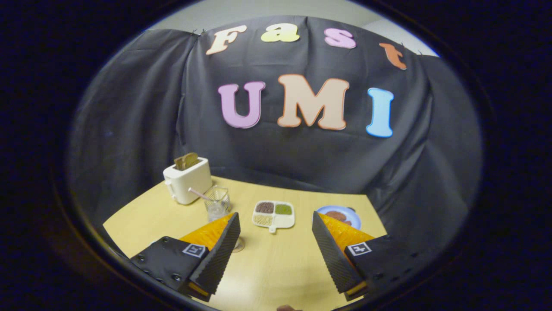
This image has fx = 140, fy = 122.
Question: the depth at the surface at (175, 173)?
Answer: 45.9 cm

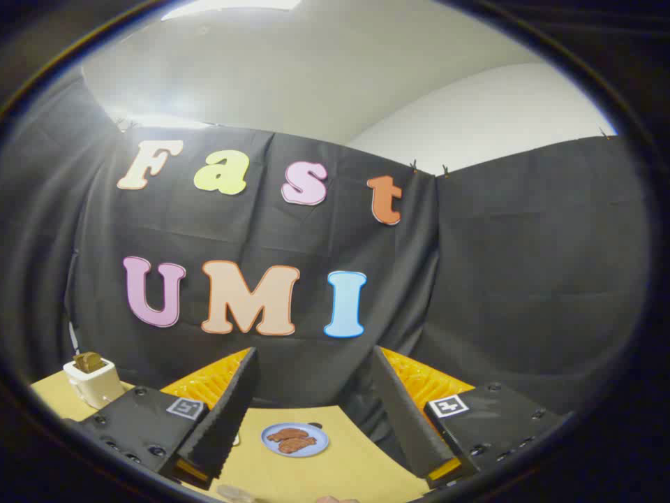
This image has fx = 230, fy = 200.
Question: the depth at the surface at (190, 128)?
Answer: 80.5 cm

